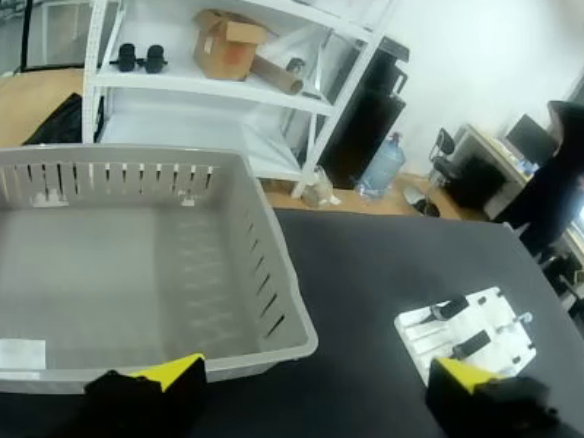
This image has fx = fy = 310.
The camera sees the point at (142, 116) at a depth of 1.57 metres.
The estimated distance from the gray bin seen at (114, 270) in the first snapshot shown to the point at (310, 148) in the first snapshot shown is 1.45 metres.
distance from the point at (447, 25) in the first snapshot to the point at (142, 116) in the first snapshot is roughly 2.02 metres
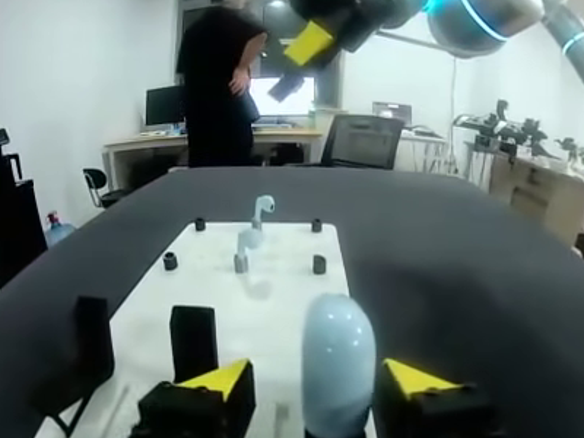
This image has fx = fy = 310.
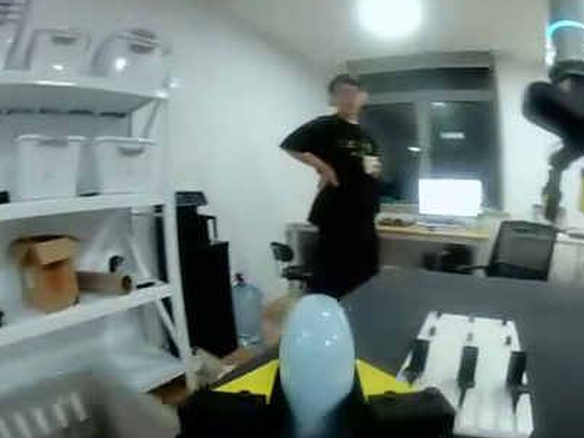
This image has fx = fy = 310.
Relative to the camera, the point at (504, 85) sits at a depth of 2.28 metres.
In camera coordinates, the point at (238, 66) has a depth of 2.25 metres.
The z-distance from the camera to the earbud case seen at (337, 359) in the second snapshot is 0.08 metres.
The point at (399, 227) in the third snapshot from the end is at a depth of 0.51 metres.
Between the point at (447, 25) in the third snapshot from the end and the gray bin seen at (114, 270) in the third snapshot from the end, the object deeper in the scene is the point at (447, 25) in the third snapshot from the end.
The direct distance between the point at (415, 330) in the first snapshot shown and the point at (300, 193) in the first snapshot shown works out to 1.46 metres.
